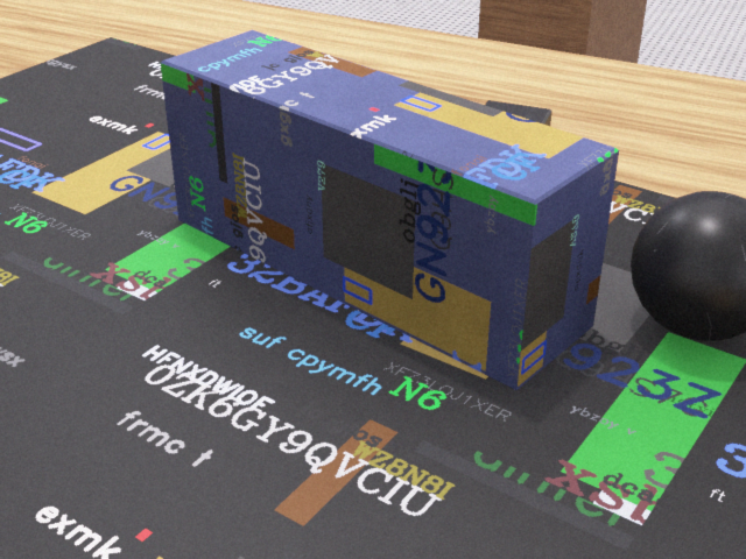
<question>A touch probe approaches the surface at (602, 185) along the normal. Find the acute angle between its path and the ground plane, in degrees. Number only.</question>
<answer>0</answer>
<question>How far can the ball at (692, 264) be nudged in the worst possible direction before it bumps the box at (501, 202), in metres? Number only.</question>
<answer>0.009</answer>
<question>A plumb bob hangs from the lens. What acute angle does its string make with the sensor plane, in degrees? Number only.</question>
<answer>33</answer>
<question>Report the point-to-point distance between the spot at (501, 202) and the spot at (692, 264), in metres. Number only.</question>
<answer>0.059</answer>
